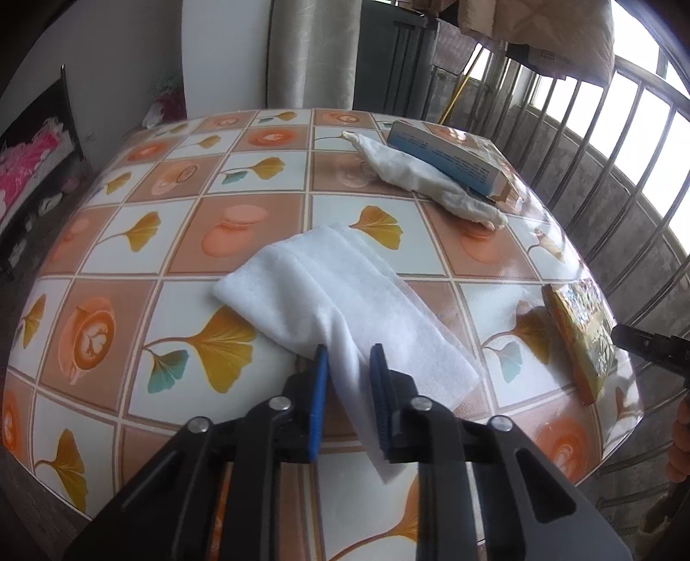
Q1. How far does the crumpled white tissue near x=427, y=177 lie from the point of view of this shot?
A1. Approximately 209 mm

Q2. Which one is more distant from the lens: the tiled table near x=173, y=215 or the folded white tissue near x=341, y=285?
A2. The tiled table

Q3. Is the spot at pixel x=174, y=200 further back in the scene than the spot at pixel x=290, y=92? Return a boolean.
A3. False

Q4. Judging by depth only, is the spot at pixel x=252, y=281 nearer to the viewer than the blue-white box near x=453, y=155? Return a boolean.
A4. True

